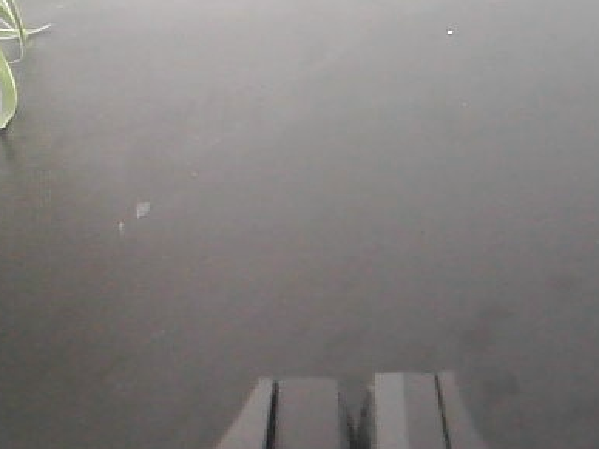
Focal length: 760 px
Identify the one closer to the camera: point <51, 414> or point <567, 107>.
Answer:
point <51, 414>
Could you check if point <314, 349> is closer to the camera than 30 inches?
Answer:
yep
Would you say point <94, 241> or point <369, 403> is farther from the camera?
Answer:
point <94, 241>
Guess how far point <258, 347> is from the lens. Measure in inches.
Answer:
12.2 inches
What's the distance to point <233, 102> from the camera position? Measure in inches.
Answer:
20.0 inches
